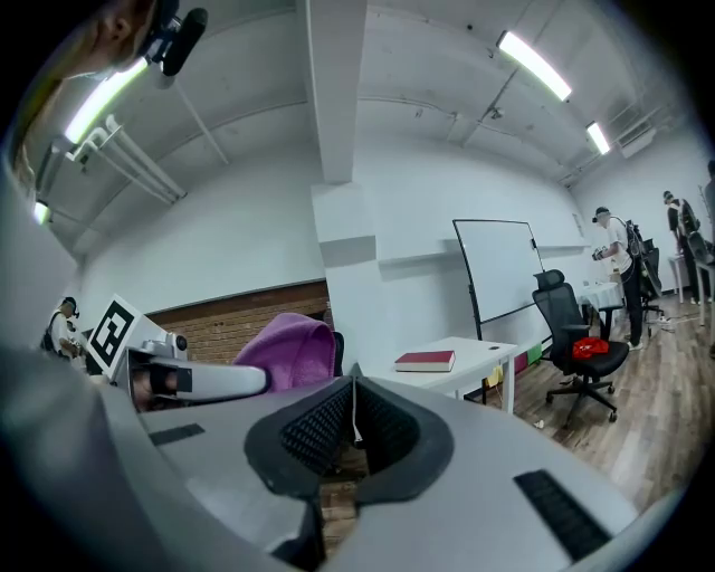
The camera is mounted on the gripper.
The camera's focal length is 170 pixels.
**What's the depth of the spot at (473, 228) in this frame? Answer in a sentence.**
Along the camera's viewing axis, the spot at (473, 228) is 4.1 ft out.

**Give me the depth of the spot at (208, 217). Answer in a sentence.**
The depth of the spot at (208, 217) is 4.2 ft.

**which is deeper the spot at (315, 250) or the spot at (314, 374)
Answer in a sentence.**
Of the spot at (315, 250) and the spot at (314, 374), the more remote from the camera is the spot at (315, 250).

**What's the distance to the spot at (264, 212) from the camera position? Answer in a sentence.**
In this image, the depth of the spot at (264, 212) is roughly 4.3 ft.

**depth from camera for the spot at (349, 191)
Answer in a sentence.**
From the lens, the spot at (349, 191) is about 3.9 ft away.

**Can you tell how far the spot at (438, 311) is from the camera? Answer in a sentence.**
The camera sees the spot at (438, 311) at a depth of 4.7 ft.

